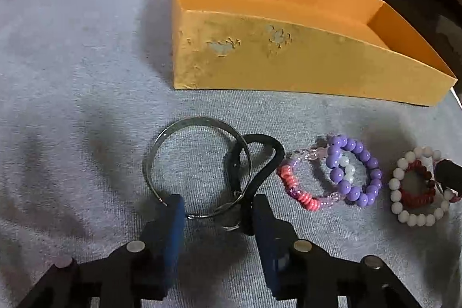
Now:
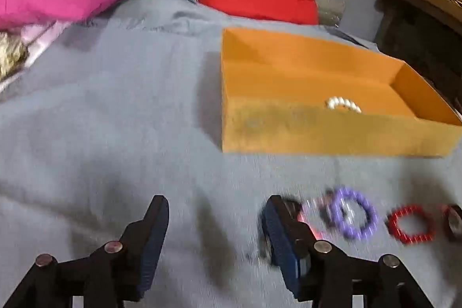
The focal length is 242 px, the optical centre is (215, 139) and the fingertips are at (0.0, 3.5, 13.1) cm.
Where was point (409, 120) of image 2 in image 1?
[400, 59]
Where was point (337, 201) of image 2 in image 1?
[333, 153]
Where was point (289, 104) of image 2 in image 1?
[265, 18]
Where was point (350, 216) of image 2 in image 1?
[349, 172]
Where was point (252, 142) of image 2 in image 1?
[215, 74]
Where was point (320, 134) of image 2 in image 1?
[306, 65]
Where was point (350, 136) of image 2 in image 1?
[339, 71]
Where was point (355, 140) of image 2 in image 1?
[344, 77]
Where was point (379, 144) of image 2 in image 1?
[369, 84]
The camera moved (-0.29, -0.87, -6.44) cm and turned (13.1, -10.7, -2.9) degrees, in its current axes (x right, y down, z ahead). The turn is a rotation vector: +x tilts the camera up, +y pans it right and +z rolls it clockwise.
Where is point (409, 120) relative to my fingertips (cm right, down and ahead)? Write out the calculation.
Match in image 1: (400, 59)
Lens distortion: too large to triangulate
Estimated depth ~ 20.1 cm
Right of the camera ~ 21.2 cm
Down from the camera ~ -2.0 cm
From the fingertips = (right, down, depth) - fingertips = (21.2, -2.0, 20.1) - (0.0, 3.5, 13.1) = (21.2, -5.5, 7.0) cm
Is that point where the fingertips would close? no
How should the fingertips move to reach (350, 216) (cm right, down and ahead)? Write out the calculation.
Match in image 1: (349, 172)
Lens distortion: too large to triangulate
Estimated depth ~ 18.8 cm
Right of the camera ~ 12.3 cm
Down from the camera ~ 7.0 cm
From the fingertips = (right, down, depth) - fingertips = (12.3, 7.0, 18.8) - (0.0, 3.5, 13.1) = (12.3, 3.5, 5.7) cm
Is that point where the fingertips would close? no
